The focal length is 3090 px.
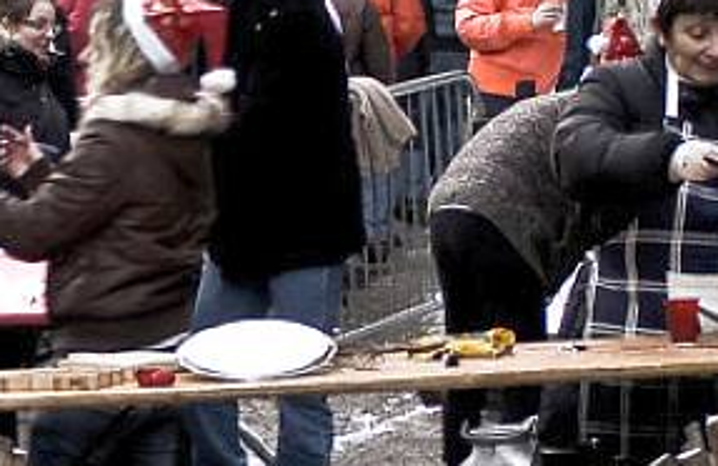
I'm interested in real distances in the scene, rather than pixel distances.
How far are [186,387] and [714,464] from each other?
3.42 feet

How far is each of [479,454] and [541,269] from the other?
1.30 m

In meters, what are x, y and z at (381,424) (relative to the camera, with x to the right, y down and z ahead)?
(0.08, 0.68, 10.93)

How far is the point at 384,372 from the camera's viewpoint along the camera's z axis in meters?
6.20

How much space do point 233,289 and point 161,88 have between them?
4.59 feet

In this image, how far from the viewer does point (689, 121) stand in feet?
21.6

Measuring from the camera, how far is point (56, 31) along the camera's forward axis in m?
9.97

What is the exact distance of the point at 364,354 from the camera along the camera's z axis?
21.6 feet

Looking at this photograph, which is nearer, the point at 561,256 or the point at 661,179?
the point at 661,179

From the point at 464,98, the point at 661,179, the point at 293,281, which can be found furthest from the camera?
the point at 464,98

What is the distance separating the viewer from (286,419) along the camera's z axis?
8224 mm

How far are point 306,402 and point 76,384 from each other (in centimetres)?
211

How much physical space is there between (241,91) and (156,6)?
1.27 metres

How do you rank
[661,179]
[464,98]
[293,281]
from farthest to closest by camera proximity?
[464,98], [293,281], [661,179]

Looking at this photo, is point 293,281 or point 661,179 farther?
point 293,281

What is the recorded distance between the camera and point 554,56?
12977 mm

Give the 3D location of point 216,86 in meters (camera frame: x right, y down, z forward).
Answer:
(-0.32, -0.33, 6.87)

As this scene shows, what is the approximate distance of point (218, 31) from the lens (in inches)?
299

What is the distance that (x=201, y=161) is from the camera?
6808 millimetres

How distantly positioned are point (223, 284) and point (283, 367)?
1844 mm

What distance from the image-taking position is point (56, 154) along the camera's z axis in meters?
9.14

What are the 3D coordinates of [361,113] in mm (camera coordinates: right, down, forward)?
(9, -416, 10798)
